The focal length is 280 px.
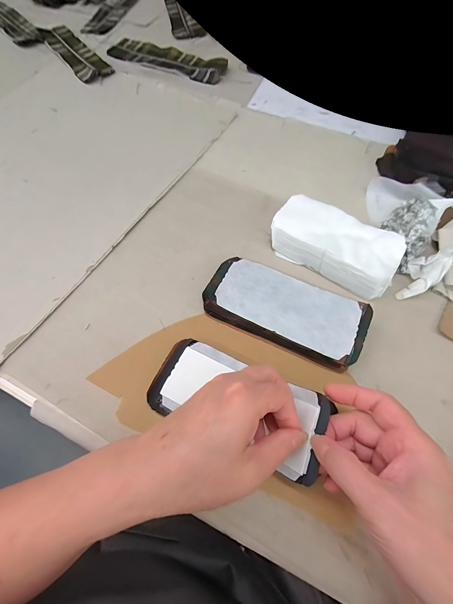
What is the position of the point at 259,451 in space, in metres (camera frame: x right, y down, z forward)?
(0.022, 0.097, 0.183)

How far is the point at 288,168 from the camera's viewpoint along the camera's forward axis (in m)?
0.43

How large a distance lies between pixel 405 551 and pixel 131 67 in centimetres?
78.9

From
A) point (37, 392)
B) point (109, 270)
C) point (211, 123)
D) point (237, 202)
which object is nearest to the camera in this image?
point (37, 392)

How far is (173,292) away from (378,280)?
0.23 meters

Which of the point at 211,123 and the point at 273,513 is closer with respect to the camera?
the point at 273,513

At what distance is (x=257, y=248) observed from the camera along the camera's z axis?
36.5cm

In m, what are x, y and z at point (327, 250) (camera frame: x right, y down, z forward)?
(0.113, -0.058, 0.314)

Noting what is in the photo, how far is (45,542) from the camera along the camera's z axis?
160 mm

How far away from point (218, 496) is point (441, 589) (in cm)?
12.3

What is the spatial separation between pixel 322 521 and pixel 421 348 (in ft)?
0.65

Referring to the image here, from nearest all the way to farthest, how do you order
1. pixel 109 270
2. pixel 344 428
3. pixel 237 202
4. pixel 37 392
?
pixel 344 428
pixel 37 392
pixel 109 270
pixel 237 202

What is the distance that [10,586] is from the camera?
0.544 ft

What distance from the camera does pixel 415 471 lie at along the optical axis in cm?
17.3

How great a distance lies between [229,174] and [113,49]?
44.8 cm

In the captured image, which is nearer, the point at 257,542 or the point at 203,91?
the point at 257,542

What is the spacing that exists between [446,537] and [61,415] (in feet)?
0.99

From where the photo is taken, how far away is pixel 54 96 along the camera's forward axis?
0.52 meters

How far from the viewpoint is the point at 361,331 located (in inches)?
11.29

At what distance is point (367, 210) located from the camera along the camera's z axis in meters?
0.39

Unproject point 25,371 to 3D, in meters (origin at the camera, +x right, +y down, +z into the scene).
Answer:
(-0.205, 0.071, 0.286)

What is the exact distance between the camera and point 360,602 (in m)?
0.21

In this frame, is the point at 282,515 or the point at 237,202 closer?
the point at 282,515
